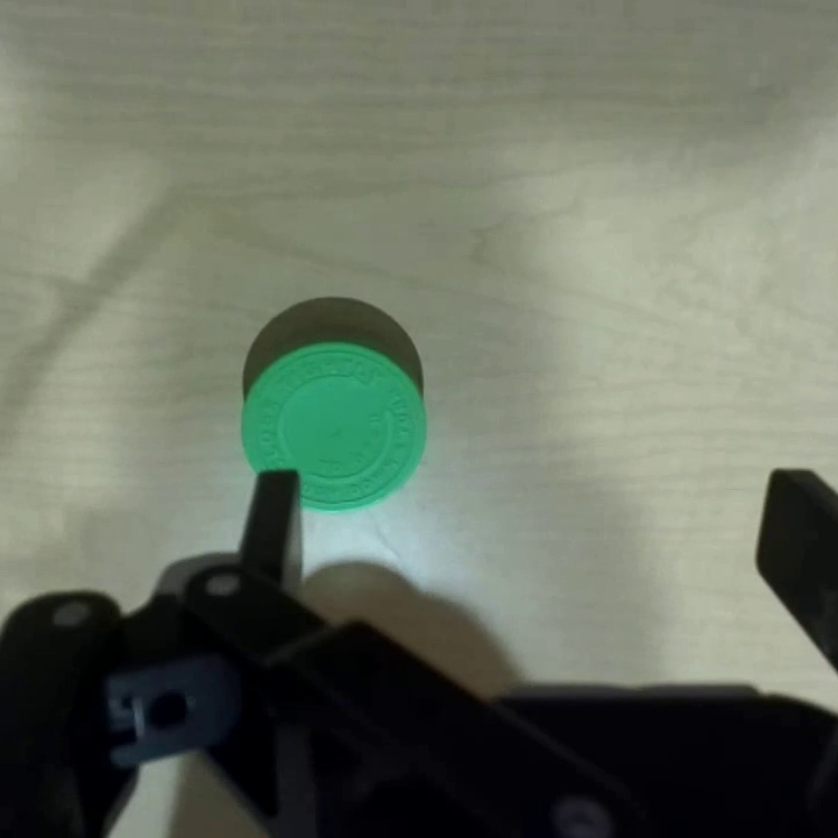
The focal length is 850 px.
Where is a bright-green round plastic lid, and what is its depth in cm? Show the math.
Position in the image: (332, 411)
Edges: (242, 426), (425, 426)
Span in the image = 425 - 242 = 183 px
Real span ≈ 6.7 cm
Depth = focal length × real span / span in the image = 850 × 6.7 / 183 = 31.1 cm
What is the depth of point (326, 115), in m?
0.296
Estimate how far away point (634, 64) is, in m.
0.295
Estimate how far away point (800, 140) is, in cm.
30.6
